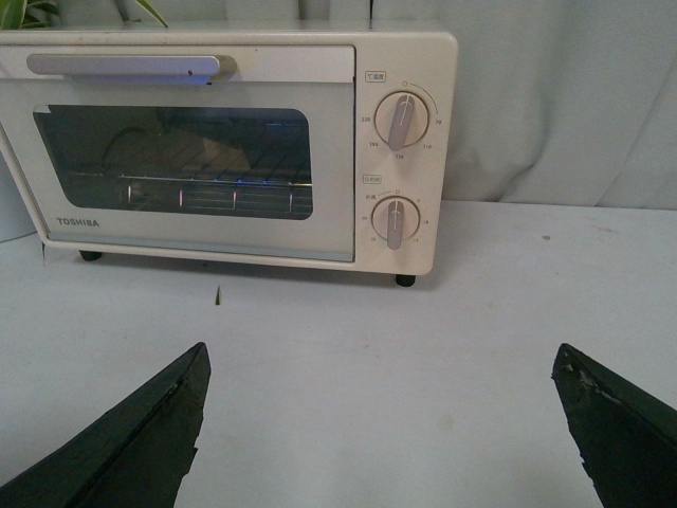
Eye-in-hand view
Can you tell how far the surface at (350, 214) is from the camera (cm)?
32.5 centimeters
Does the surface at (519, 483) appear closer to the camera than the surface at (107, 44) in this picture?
Yes
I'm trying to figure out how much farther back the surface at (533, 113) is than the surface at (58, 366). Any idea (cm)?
16.0 centimeters
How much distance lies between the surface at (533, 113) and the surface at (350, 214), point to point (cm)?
27.5 centimeters
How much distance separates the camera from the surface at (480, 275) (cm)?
39.8 centimeters
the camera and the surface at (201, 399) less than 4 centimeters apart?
No
